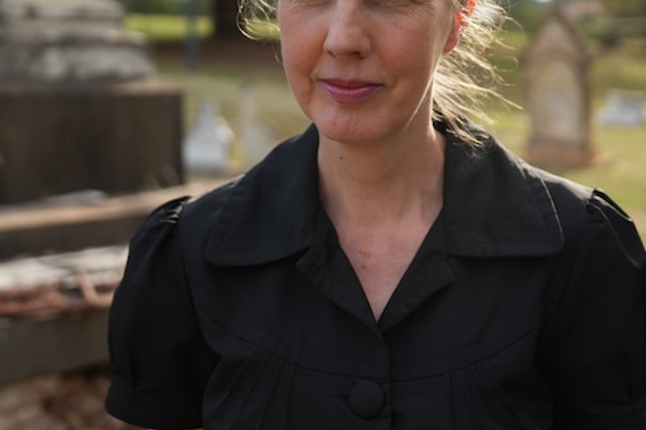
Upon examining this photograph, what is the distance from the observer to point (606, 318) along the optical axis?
1.59 m

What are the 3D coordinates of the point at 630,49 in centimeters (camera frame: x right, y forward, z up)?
(1273, 3983, 683)

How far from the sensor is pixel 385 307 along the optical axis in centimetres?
162

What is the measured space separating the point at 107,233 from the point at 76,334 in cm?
139

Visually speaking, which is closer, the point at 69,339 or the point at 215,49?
the point at 69,339

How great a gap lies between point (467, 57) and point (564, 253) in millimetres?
542

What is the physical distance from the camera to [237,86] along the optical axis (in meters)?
20.8

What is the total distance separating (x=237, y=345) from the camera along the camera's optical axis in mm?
1668

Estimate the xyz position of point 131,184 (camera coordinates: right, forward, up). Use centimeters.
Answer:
(-113, 585, 18)

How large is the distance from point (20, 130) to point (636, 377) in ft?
14.5

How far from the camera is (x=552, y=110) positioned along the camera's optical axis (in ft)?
43.3

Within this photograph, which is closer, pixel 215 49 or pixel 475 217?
pixel 475 217

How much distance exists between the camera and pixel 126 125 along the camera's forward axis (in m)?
5.81

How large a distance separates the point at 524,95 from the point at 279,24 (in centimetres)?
1270

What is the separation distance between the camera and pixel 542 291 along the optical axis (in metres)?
1.60

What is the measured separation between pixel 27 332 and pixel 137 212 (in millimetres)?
1609

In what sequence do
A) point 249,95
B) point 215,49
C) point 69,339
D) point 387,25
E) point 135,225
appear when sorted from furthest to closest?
point 215,49 → point 249,95 → point 135,225 → point 69,339 → point 387,25

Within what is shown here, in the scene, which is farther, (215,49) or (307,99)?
(215,49)

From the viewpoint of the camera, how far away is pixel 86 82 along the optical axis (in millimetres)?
5769

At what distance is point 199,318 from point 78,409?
7.92 ft

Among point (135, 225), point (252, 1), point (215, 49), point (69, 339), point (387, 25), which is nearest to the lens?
point (387, 25)

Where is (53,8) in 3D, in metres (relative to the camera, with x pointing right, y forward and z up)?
(-1.60, 5.81, 1.23)

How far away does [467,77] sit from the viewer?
2097 millimetres
